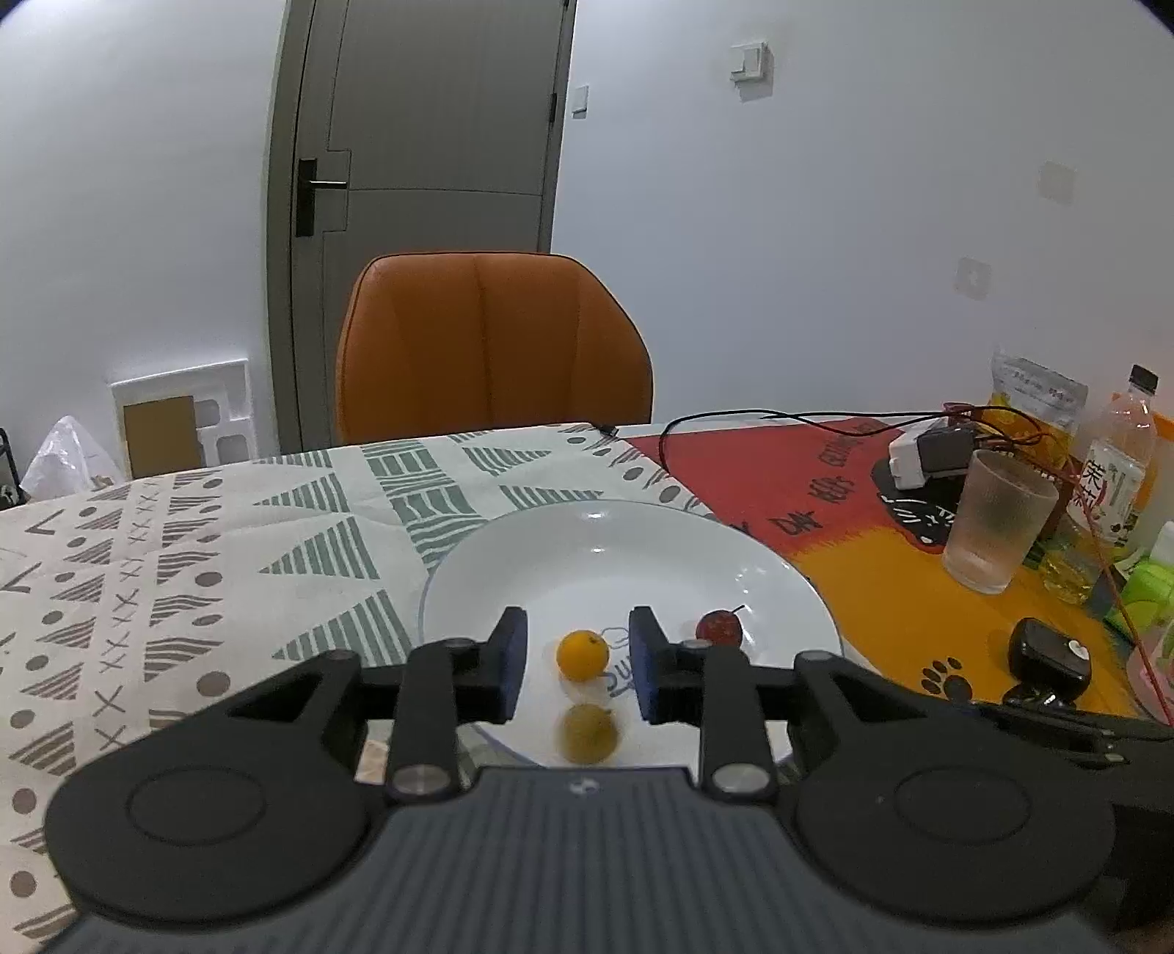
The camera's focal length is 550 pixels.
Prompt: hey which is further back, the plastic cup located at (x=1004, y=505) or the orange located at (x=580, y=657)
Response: plastic cup

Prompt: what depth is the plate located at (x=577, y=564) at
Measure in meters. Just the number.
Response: 0.323

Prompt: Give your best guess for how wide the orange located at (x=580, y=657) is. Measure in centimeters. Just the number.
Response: 2.5

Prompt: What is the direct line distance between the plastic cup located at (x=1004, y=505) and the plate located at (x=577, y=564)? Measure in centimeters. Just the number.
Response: 33.0

